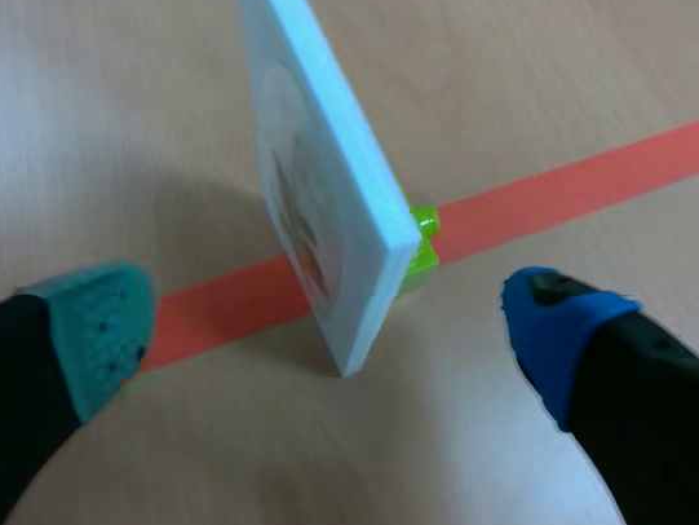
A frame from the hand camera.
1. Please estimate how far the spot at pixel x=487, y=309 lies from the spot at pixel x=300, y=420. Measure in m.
0.071 m
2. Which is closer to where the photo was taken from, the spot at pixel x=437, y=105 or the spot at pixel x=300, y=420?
The spot at pixel x=300, y=420
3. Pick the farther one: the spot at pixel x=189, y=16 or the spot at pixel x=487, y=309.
The spot at pixel x=189, y=16
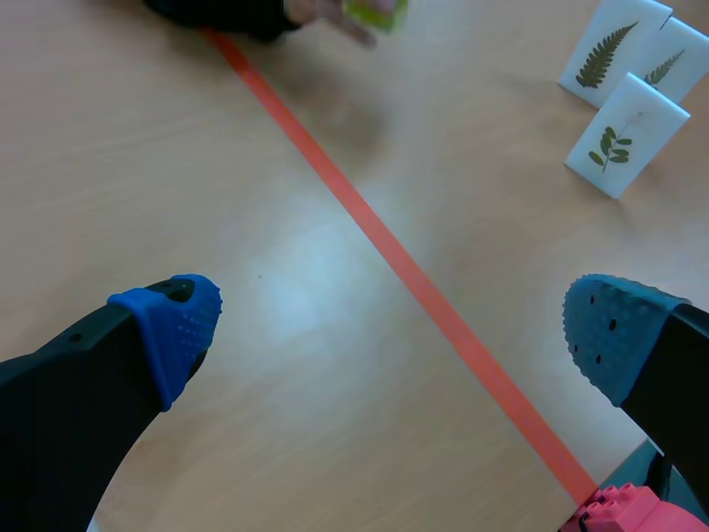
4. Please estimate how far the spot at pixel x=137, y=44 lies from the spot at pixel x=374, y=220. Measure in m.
0.297 m
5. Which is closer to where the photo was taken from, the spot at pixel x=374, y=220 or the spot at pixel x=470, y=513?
The spot at pixel x=470, y=513
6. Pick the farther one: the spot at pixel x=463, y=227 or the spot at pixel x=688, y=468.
The spot at pixel x=463, y=227
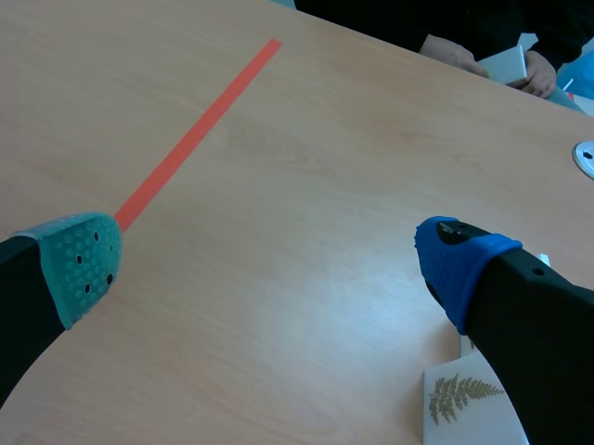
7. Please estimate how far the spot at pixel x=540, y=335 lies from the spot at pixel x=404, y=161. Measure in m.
0.389 m
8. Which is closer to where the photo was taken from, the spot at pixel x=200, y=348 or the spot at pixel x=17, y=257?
The spot at pixel x=17, y=257
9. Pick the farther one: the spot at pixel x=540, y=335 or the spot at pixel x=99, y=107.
The spot at pixel x=99, y=107
